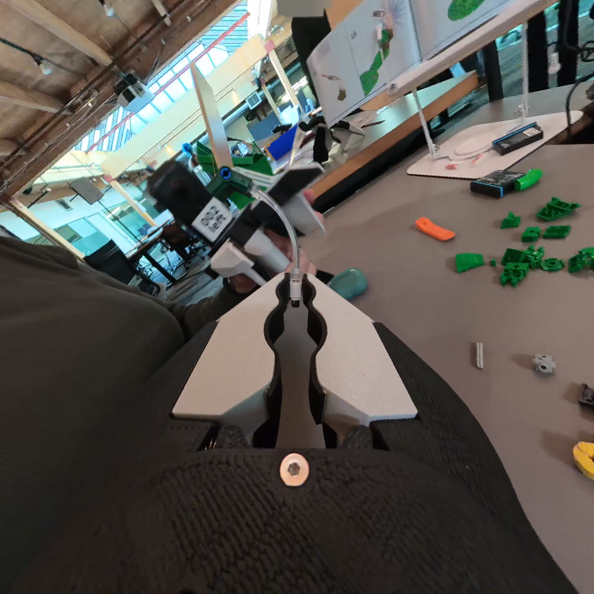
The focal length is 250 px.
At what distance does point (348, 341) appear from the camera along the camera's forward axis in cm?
8.7

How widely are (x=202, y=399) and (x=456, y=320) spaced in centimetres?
25.4

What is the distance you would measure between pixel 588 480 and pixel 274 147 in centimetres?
200.9

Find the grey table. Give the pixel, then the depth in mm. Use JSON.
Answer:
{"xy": [402, 321], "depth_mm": 279}

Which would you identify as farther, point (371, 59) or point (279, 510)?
point (371, 59)

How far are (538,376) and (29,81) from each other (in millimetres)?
6560

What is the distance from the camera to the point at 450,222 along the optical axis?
1.169 feet

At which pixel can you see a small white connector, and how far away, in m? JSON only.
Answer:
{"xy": [295, 289], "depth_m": 0.138}

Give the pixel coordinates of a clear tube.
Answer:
(290, 231)

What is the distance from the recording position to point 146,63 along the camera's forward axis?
463.3cm

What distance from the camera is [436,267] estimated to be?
0.310 meters

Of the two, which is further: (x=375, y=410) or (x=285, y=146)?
(x=285, y=146)

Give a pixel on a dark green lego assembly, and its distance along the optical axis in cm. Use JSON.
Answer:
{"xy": [233, 188], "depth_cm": 25.0}

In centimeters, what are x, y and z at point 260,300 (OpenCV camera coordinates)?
(-1.6, 0.1, 10.8)

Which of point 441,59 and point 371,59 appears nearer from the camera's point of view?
point 441,59

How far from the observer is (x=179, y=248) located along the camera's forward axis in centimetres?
451.2

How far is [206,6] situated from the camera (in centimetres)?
446.1

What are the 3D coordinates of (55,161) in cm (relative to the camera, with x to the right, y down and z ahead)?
(-471.9, -264.2, 486.4)

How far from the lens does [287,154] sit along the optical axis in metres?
1.686

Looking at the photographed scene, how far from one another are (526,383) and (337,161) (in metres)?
0.652

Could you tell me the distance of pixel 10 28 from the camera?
9.878ft
